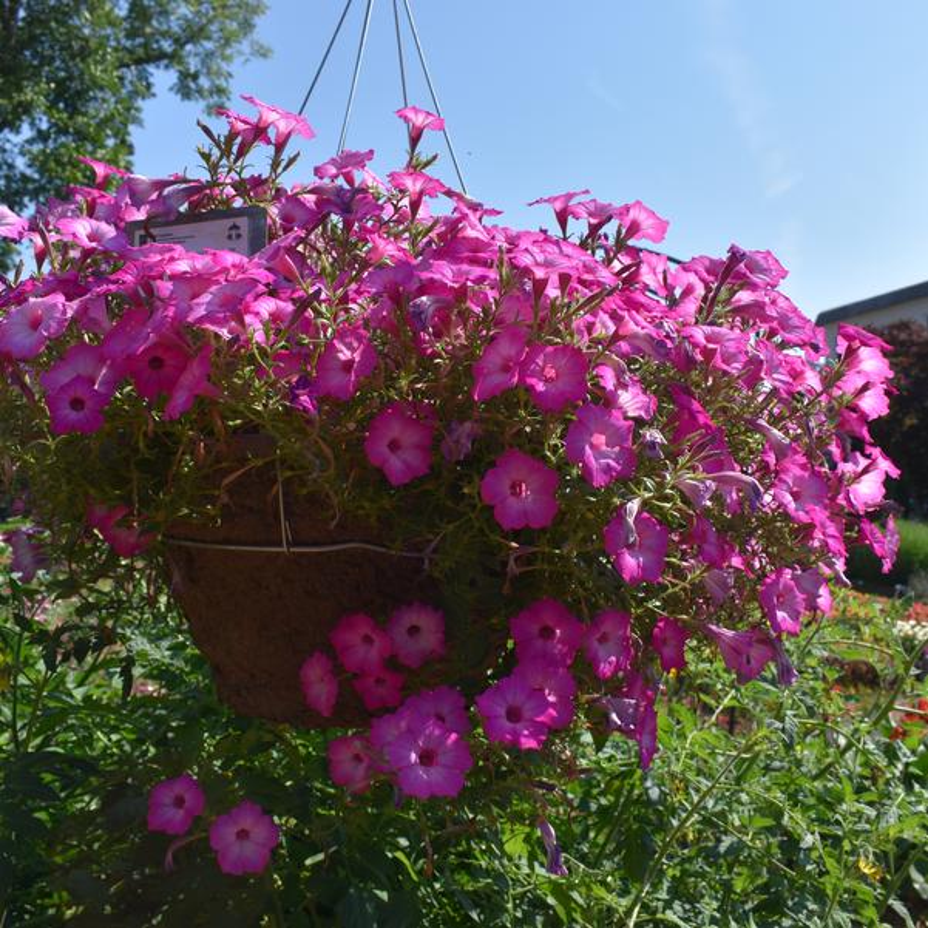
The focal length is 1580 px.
[INFO] camera depth of the hanging basket located at (x=283, y=592) (inches): 43.7
[INFO] the hanging basket located at (x=283, y=592) / the pink flower located at (x=430, y=760) distance (inches): 6.7
[INFO] the pink flower located at (x=430, y=760) depth estimate (inches): 40.3
